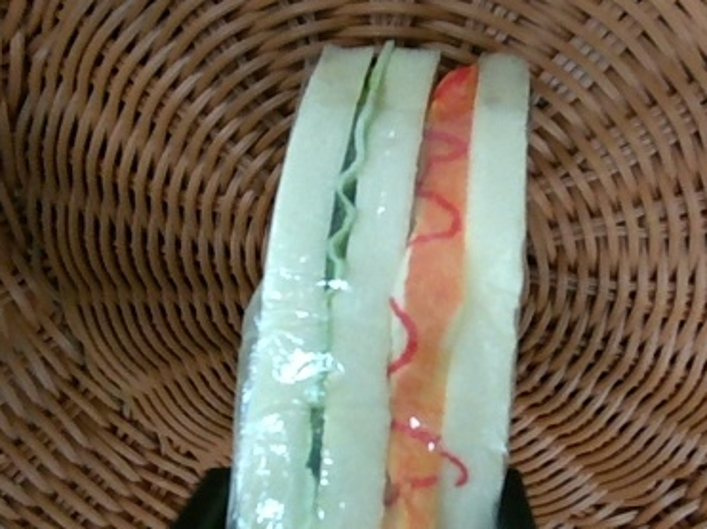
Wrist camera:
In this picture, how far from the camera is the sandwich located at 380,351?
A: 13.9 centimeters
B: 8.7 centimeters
A: 13.9 centimeters
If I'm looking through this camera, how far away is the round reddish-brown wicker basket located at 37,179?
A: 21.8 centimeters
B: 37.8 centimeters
A: 21.8 centimeters
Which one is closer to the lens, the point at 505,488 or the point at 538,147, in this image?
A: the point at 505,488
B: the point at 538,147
A: the point at 505,488
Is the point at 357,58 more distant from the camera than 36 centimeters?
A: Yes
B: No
B: No
